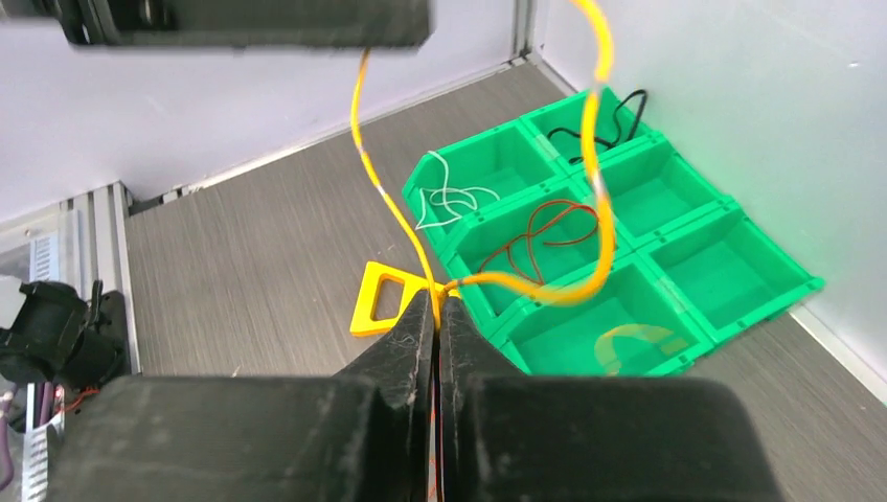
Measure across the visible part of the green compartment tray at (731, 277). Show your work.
Actual span ≈ 12.3 cm
Edge pixels: (700, 219), (764, 319)
Span in pixels = sqrt((764 - 700)^2 + (319 - 219)^2) = 119 px
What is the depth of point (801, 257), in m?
0.512
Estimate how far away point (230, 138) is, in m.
0.736
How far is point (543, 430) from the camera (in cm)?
3.2
